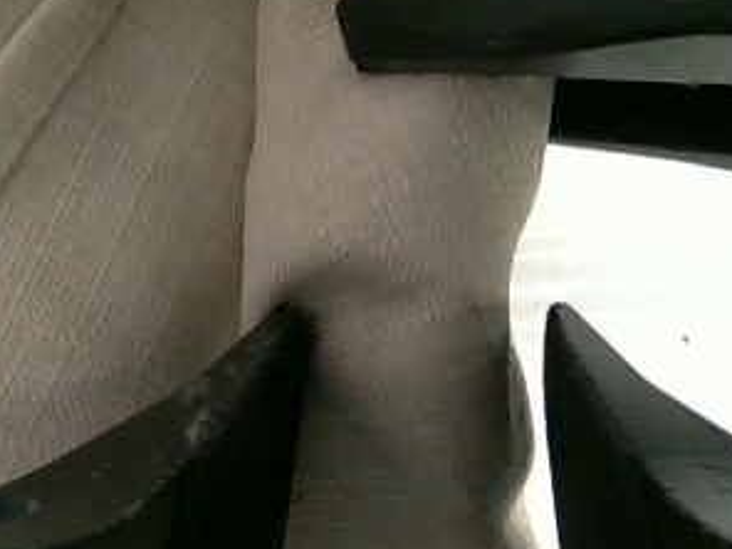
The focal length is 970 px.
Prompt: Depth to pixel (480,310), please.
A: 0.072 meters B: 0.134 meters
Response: B

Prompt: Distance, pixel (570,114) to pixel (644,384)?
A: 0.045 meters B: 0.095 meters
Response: A

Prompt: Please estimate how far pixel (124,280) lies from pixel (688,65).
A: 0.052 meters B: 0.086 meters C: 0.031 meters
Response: B

